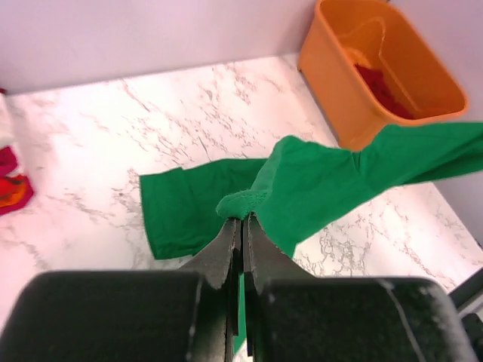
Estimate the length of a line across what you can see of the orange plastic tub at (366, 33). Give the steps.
True span ≈ 29.7 cm
Opposite edges: (316, 96), (422, 40)
Span in pixels = √((422 - 316)² + (96 - 40)²) = 120 px
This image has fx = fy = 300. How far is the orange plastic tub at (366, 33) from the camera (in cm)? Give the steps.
Depth = focal length × true span / span in pixels = 300 × 29.7 / 120 = 74.2 cm
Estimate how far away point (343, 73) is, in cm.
62.4
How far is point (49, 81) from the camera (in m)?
0.57
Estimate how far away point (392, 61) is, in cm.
80.1
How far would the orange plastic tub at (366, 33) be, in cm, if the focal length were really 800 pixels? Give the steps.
Depth = focal length × true span / span in pixels = 800 × 29.7 / 120 = 198.0 cm
